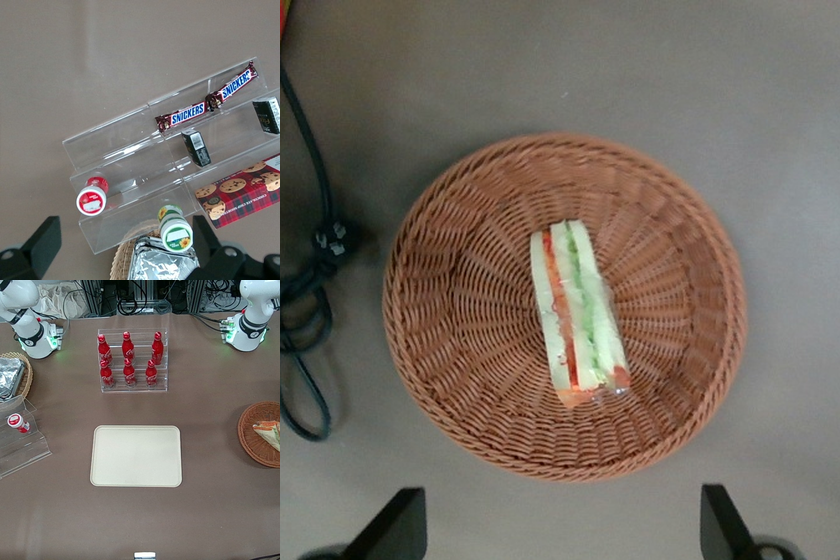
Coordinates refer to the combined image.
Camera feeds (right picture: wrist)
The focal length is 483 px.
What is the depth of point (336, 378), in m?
0.46
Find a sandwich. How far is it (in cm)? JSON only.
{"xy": [577, 317], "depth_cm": 37.7}
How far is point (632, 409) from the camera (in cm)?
44.1
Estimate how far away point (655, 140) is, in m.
0.41
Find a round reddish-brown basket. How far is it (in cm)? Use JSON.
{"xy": [457, 374], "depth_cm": 42.3}
